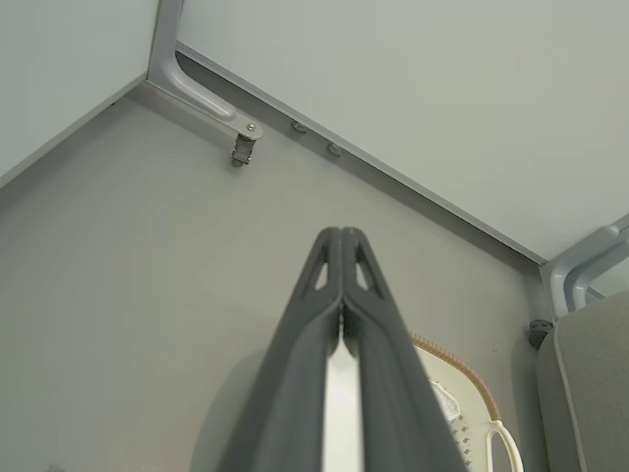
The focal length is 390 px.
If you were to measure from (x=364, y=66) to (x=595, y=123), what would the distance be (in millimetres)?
417

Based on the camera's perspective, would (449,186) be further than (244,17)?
Yes

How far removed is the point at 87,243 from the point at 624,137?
0.880 metres

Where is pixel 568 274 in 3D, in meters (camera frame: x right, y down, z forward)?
(0.587, 0.087, 0.873)

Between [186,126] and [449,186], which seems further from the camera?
[449,186]

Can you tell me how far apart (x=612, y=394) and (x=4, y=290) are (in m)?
0.798

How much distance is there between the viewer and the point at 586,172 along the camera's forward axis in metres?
0.711

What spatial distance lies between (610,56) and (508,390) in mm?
593

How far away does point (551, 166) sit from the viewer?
72.1 cm

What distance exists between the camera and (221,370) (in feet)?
1.676

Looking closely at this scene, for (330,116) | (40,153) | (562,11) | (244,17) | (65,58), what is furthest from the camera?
(330,116)

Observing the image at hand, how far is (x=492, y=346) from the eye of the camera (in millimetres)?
755

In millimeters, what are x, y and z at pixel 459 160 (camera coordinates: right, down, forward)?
(287, -151, 754)

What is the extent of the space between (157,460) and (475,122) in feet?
2.293

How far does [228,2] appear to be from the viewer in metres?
0.643

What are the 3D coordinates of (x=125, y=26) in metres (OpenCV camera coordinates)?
(-0.244, -0.272, 0.494)

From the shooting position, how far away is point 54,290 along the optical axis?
475 mm

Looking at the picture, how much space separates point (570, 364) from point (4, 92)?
82.7 centimetres

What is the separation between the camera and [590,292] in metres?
0.908

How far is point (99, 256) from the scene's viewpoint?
52.0 centimetres

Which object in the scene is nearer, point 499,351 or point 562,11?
point 562,11

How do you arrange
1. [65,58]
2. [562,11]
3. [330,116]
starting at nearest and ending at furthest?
1. [65,58]
2. [562,11]
3. [330,116]

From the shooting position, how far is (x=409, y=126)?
72.9 centimetres
